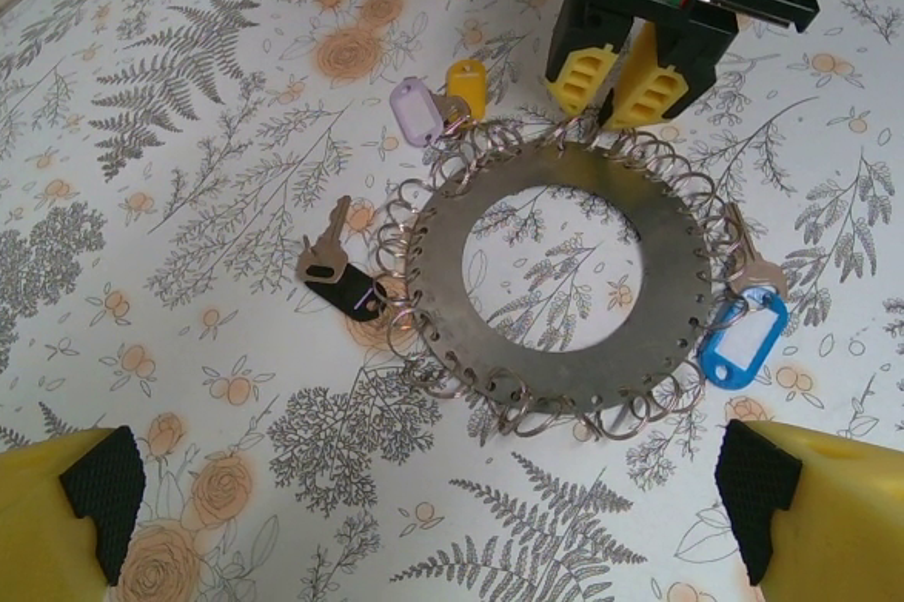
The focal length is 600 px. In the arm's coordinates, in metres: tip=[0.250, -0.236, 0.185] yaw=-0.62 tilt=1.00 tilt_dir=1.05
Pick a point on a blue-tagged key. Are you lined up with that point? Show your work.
Blue-tagged key: at (743, 322)
Spot straight below the gripper: (493, 535)
Offset right in the image ~ 0.113 m
Offset up in the image ~ 0.081 m
Image right, in the arm's axes = (cos(yaw), sin(yaw)) = (cos(-0.62), sin(-0.62)) = (0.814, -0.581)
Image up, in the arm's axes = (-sin(yaw), cos(yaw)) = (0.581, 0.814)
Move = offset right * image right + offset up * image up = 0.113 * (0.814, -0.581) + 0.081 * (0.581, 0.814) = (0.139, 0.000) m
Target = tip + move = (0.250, -0.236) + (0.139, 0.000) = (0.389, -0.236) m
Length of the move = sqrt(0.139**2 + 0.000**2) = 0.139 m
Lined up (within 0.02 m)? 0.139 >= 0.02, so no
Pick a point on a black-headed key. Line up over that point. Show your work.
Black-headed key: at (338, 267)
Spot straight below the gripper: (493, 535)
Offset right in the image ~ -0.069 m
Offset up in the image ~ 0.120 m
Image right, in the arm's axes = (cos(yaw), sin(yaw)) = (cos(-0.62), sin(-0.62)) = (0.814, -0.581)
Image up, in the arm's axes = (-sin(yaw), cos(yaw)) = (0.581, 0.814)
Move = offset right * image right + offset up * image up = -0.069 * (0.814, -0.581) + 0.120 * (0.581, 0.814) = (0.014, 0.138) m
Target = tip + move = (0.250, -0.236) + (0.014, 0.138) = (0.264, -0.098) m
Length of the move = sqrt(0.014**2 + 0.138**2) = 0.139 m
Lined up before the move (within 0.02 m)? 0.139 >= 0.02, so no
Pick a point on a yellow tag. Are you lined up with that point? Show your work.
Yellow tag: at (468, 90)
Spot straight below the gripper: (493, 535)
Offset right in the image ~ 0.002 m
Offset up in the image ~ 0.225 m
Image right, in the arm's axes = (cos(yaw), sin(yaw)) = (cos(-0.62), sin(-0.62)) = (0.814, -0.581)
Image up, in the arm's axes = (-sin(yaw), cos(yaw)) = (0.581, 0.814)
Move = offset right * image right + offset up * image up = 0.002 * (0.814, -0.581) + 0.225 * (0.581, 0.814) = (0.132, 0.182) m
Target = tip + move = (0.250, -0.236) + (0.132, 0.182) = (0.382, -0.054) m
Length of the move = sqrt(0.132**2 + 0.182**2) = 0.225 m
Lined up (within 0.02 m)? 0.225 >= 0.02, so no
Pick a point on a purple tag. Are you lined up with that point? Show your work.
Purple tag: at (415, 111)
Spot straight below the gripper: (493, 535)
Offset right in the image ~ -0.029 m
Offset up in the image ~ 0.214 m
Image right, in the arm's axes = (cos(yaw), sin(yaw)) = (cos(-0.62), sin(-0.62)) = (0.814, -0.581)
Image up, in the arm's axes = (-sin(yaw), cos(yaw)) = (0.581, 0.814)
Move = offset right * image right + offset up * image up = -0.029 * (0.814, -0.581) + 0.214 * (0.581, 0.814) = (0.101, 0.191) m
Target = tip + move = (0.250, -0.236) + (0.101, 0.191) = (0.351, -0.045) m
Length of the move = sqrt(0.101**2 + 0.191**2) = 0.216 m
Lined up (within 0.02 m)? 0.216 >= 0.02, so no
